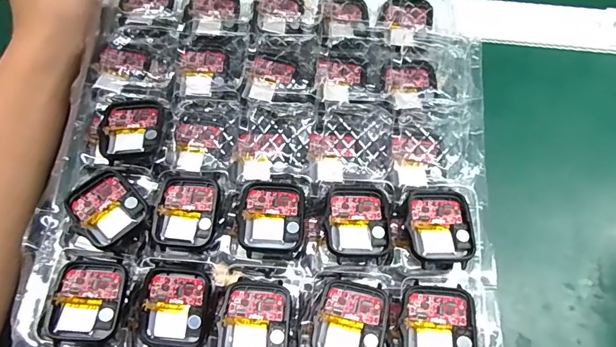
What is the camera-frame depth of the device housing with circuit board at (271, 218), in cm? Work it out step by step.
Edges: (271, 183), (271, 254)
Actual size across the line of sight ≈ 4.3 cm
Size in the image = 254 - 183 = 71 px
Focal length ≈ 410 px
Depth = focal length × actual size / size in the image = 410 × 4.3 / 71 = 24.8 cm
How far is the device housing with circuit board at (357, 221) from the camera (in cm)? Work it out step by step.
Edges: (357, 186), (357, 257)
Actual size across the line of sight ≈ 4.2 cm
Size in the image = 257 - 186 = 71 px
Depth = focal length × actual size / size in the image = 410 × 4.2 / 71 = 24.3 cm
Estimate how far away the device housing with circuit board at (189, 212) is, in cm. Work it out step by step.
Edges: (186, 175), (186, 248)
Actual size across the line of sight ≈ 4.4 cm
Size in the image = 248 - 175 = 73 px
Depth = focal length × actual size / size in the image = 410 × 4.4 / 73 = 24.7 cm
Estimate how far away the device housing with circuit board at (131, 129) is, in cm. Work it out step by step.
Edges: (97, 131), (162, 131)
Actual size across the line of sight ≈ 4.2 cm
Size in the image = 162 - 97 = 65 px
Depth = focal length × actual size / size in the image = 410 × 4.2 / 65 = 26.5 cm
